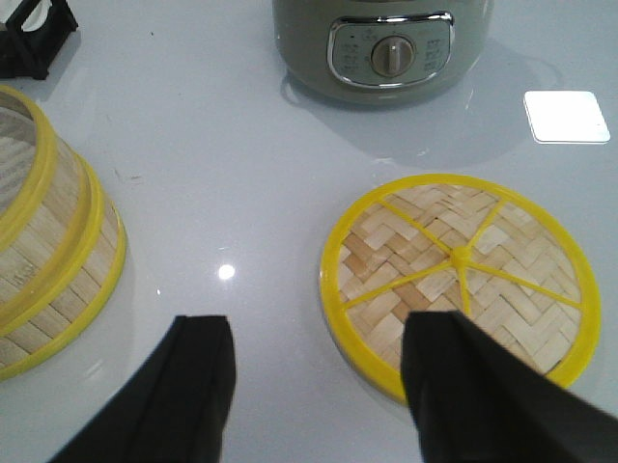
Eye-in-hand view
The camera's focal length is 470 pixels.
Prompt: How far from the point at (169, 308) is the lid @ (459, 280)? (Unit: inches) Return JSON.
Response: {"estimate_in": 9.5}

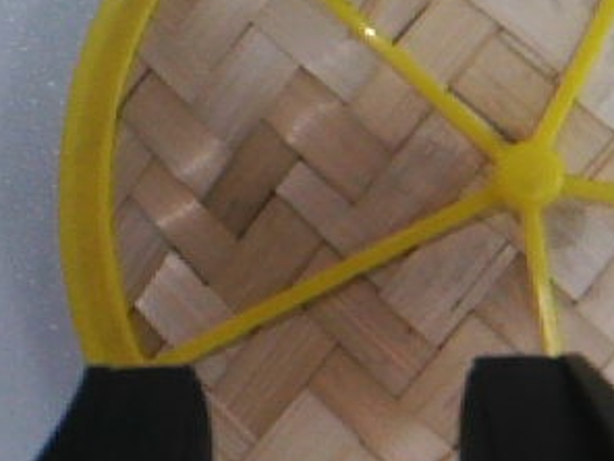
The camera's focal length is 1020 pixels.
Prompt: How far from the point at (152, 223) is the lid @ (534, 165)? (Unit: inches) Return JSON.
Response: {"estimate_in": 3.5}

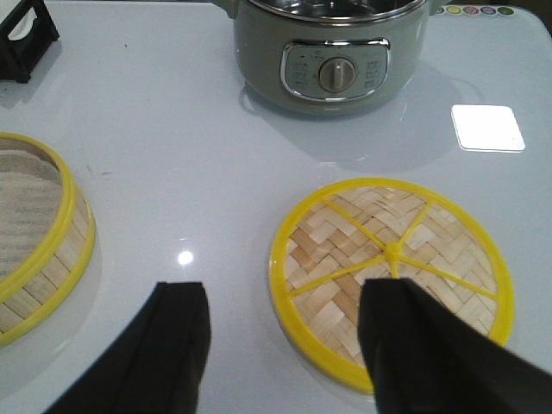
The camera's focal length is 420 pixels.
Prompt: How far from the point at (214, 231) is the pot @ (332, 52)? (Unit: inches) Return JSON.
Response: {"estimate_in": 9.0}

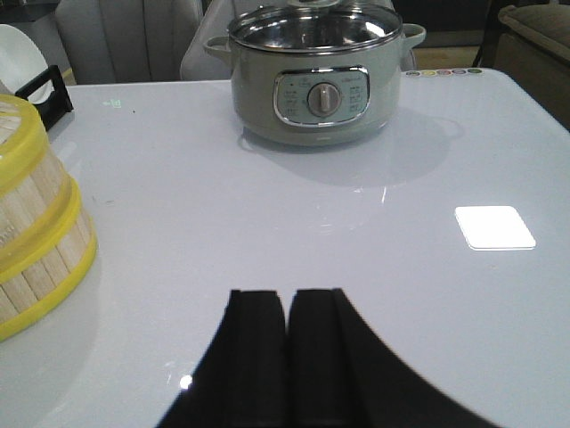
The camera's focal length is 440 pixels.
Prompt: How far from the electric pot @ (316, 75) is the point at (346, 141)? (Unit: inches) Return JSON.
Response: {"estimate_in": 4.2}

